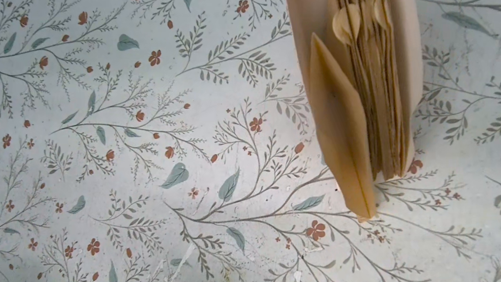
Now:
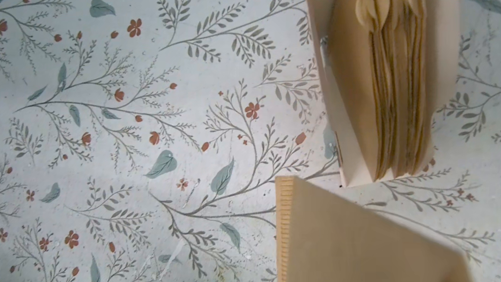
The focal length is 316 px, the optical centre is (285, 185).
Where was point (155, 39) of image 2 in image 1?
[172, 66]
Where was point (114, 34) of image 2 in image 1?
[137, 64]
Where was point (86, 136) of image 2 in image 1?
[110, 152]
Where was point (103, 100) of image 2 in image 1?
[125, 120]
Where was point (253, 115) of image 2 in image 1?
[257, 128]
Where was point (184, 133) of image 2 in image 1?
[196, 147]
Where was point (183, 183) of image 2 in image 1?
[194, 192]
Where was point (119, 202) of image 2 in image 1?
[137, 211]
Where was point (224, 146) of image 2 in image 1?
[230, 157]
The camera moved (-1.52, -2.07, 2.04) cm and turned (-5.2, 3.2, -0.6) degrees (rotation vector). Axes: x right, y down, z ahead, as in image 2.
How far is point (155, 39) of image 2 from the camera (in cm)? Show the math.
Match in image 1: (172, 66)
Lens distortion: small, but non-square pixels can throw off triangulation
Depth by eye ≈ 29.1 cm
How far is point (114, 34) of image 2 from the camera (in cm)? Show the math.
Match in image 1: (137, 64)
Lens distortion: small, but non-square pixels can throw off triangulation
Depth by eye ≈ 30.3 cm
